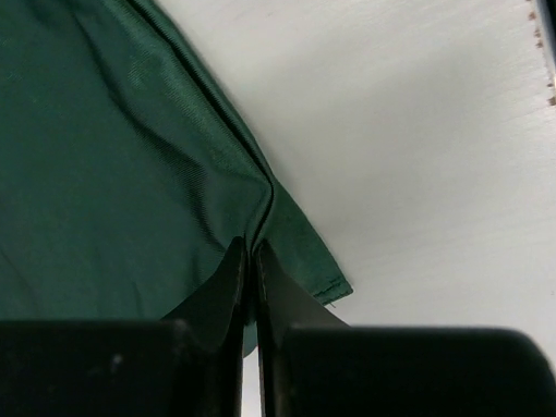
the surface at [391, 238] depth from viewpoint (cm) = 15.2
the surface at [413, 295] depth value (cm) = 16.3
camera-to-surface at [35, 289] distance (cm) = 21.6
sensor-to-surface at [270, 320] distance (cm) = 8.1
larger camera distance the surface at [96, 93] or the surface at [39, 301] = surface at [39, 301]
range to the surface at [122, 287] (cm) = 19.3
